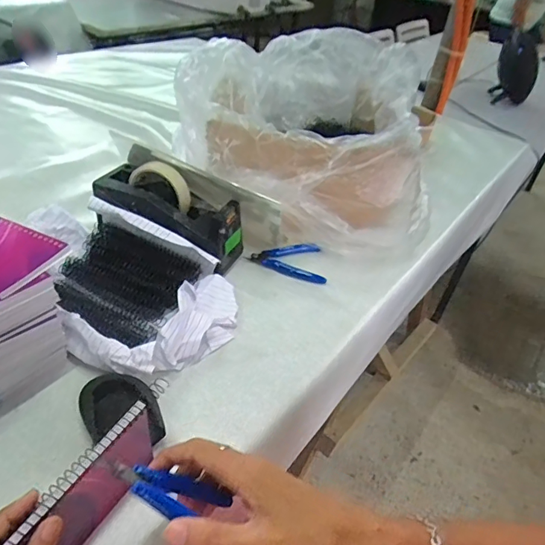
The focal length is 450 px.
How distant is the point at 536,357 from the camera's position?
5.430ft

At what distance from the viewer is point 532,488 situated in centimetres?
118.0

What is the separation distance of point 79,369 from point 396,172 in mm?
449

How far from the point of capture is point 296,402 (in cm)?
47.9

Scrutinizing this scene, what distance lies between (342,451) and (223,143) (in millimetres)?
976

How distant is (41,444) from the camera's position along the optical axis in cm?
41.5

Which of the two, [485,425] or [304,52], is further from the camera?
[485,425]

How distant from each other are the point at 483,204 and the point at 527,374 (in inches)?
41.06

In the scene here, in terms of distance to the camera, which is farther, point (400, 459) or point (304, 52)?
point (400, 459)

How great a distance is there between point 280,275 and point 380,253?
6.12 inches

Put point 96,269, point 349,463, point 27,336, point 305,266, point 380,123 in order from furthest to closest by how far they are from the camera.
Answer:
1. point 349,463
2. point 380,123
3. point 305,266
4. point 96,269
5. point 27,336

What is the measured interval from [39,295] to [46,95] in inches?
33.45

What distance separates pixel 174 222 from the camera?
590 mm

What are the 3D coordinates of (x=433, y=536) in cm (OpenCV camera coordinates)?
(11.2, 18.4, 31.4)

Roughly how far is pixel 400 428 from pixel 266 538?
1139mm

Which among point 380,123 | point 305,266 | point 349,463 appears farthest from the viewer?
point 349,463

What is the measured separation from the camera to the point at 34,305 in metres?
0.420

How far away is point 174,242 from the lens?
0.584m

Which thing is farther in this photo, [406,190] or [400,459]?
[400,459]

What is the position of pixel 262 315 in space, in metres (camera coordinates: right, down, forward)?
(-0.013, 0.055, 0.571)

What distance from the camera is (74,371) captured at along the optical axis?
0.480 meters

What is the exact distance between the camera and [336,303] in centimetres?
59.3

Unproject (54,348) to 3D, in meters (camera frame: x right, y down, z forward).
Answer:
(-0.222, 0.077, 0.461)
